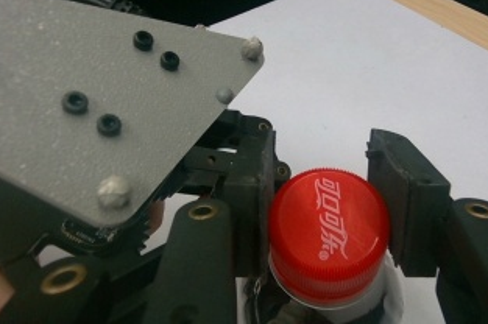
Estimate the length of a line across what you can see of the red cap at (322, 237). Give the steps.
Physical size ≈ 3.1 cm
Edge pixels: (270, 237), (387, 237)
Size in pixels = 387 − 270 = 117 px
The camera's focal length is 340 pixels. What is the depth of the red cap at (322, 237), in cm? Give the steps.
Distance from the camera = focal length × physical size / size in pixels = 340 × 3.1 / 117 = 9.0 cm
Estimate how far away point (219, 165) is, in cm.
13.0
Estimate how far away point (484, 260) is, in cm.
6.4
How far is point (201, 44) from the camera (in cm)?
7.5
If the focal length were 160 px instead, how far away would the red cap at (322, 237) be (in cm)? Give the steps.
Distance from the camera = focal length × physical size / size in pixels = 160 × 3.1 / 117 = 4.2 cm
